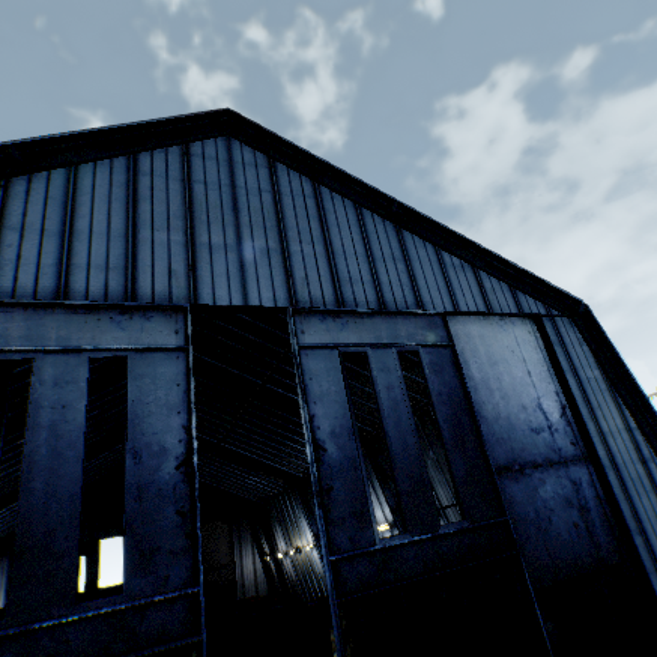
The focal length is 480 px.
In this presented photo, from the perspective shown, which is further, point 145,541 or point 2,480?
point 2,480

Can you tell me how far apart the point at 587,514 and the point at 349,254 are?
365 inches

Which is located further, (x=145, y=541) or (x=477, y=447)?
(x=477, y=447)

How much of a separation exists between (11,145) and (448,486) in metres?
22.1

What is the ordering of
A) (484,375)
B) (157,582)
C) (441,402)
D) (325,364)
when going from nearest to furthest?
(157,582) < (325,364) < (441,402) < (484,375)

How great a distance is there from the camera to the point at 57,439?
28.8ft

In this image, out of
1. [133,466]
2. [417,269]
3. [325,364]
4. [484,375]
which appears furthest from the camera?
[417,269]

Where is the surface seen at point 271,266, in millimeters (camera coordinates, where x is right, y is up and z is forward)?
(-1406, 1604, 12264)

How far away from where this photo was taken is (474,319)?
46.3 feet

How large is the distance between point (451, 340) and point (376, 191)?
5144 millimetres

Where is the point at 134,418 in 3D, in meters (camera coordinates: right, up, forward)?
(-3.61, -1.66, 9.39)

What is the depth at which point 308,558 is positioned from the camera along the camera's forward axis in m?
42.4

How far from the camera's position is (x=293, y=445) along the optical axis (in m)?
34.4

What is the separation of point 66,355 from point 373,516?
684cm

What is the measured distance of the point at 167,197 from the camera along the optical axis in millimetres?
12044

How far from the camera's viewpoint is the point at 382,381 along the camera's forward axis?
38.6ft

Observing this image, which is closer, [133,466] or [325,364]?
[133,466]

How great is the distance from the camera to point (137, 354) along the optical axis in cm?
994

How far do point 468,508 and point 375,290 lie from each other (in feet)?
19.3

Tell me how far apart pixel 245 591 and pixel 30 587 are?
1936 inches

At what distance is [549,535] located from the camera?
1173cm

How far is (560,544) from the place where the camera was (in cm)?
1172

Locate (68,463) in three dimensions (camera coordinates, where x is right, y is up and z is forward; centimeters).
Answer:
(-443, -229, 869)
